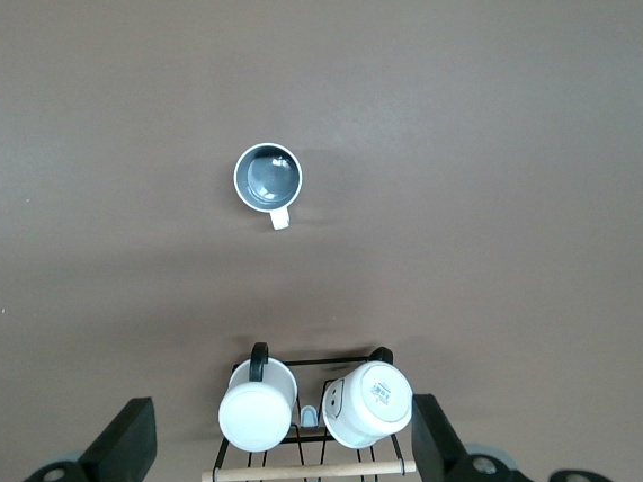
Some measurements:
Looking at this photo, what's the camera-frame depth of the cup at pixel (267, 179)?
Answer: ~0.607 m
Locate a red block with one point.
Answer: not found
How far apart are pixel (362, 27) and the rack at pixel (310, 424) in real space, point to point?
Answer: ~0.542 m
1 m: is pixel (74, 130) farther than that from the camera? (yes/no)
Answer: no
